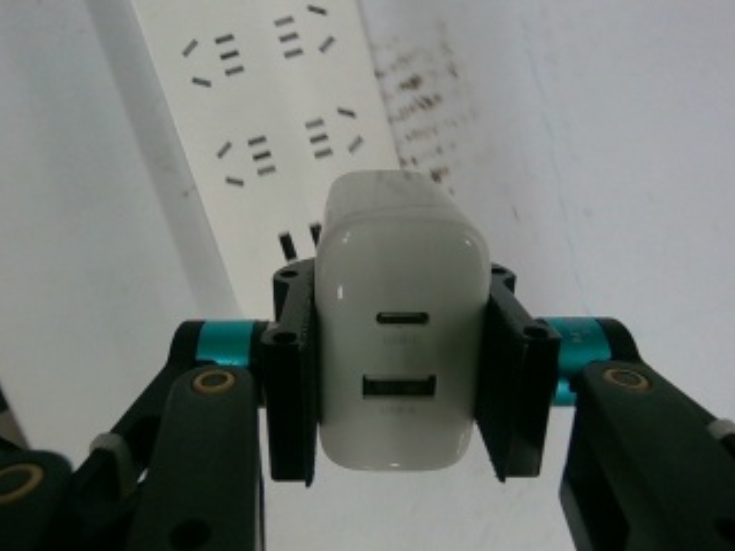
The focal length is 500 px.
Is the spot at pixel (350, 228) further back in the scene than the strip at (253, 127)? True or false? false
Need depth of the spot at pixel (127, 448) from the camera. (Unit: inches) Looks like 2.6 in.
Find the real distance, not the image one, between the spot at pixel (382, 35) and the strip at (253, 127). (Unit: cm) My estimate is 7.9 cm.
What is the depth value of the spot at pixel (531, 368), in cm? Looks like 8.0 cm.
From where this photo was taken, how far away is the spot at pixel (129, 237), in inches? 9.3 in, roughly.
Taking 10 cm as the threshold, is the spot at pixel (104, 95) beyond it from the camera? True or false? true
